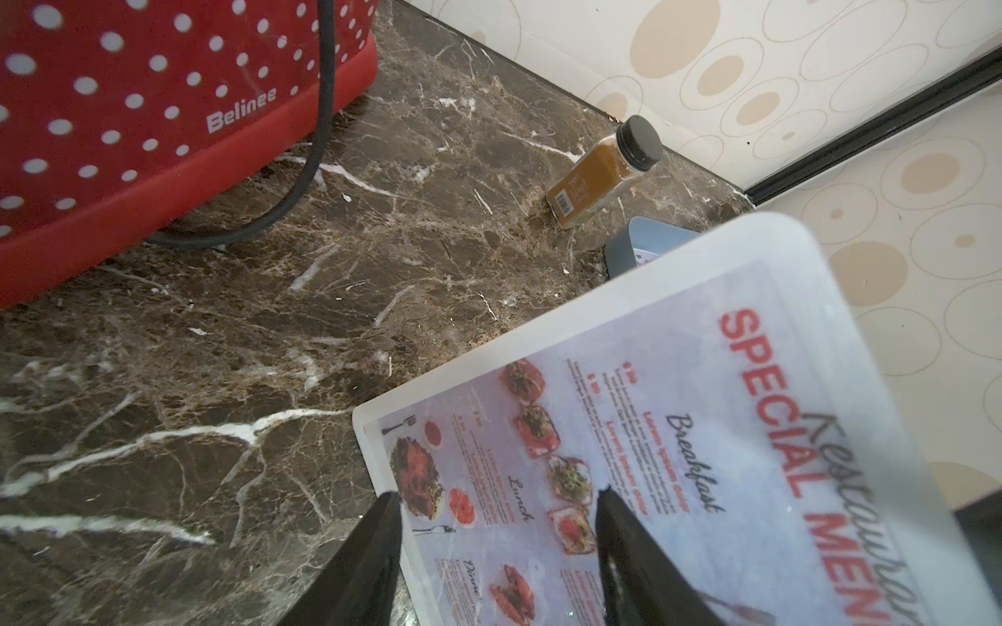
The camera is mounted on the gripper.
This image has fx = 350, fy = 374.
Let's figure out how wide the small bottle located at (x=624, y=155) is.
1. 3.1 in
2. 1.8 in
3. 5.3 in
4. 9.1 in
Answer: 2
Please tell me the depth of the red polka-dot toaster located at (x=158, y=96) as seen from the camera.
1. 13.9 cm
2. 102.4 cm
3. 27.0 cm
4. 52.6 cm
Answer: 1
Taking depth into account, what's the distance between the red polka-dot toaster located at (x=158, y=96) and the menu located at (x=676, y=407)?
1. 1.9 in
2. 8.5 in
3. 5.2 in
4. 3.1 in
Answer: 2
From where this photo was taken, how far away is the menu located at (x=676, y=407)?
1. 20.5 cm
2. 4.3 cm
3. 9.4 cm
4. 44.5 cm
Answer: 3
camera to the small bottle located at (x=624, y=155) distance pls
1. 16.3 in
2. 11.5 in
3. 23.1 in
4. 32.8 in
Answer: 2
